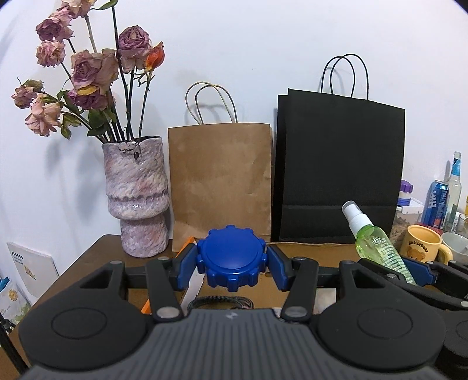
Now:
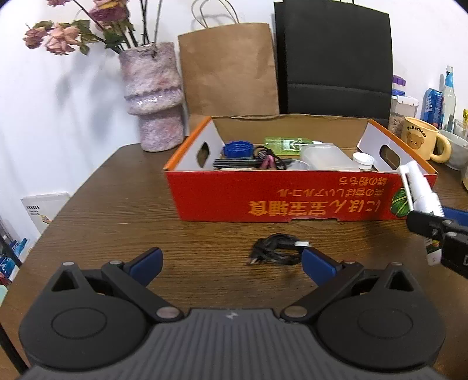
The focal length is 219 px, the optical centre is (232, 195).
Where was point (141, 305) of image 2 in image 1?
on the gripper
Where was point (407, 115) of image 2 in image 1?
[410, 224]
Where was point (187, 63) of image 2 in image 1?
[175, 164]
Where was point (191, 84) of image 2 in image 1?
[178, 188]
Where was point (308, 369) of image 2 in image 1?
on the gripper
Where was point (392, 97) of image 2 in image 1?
[397, 208]
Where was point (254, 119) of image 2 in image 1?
hidden
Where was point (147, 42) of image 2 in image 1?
[130, 138]
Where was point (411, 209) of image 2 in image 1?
out of view
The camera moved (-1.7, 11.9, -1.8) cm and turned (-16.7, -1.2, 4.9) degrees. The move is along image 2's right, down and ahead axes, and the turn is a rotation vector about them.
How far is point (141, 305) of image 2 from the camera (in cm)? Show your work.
In image 1: it moves with the camera, so can't triangulate
Depth: about 6.1 cm
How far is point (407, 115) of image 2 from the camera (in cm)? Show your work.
In image 1: (410, 224)
Lens distortion: too large to triangulate
Depth: about 38.6 cm
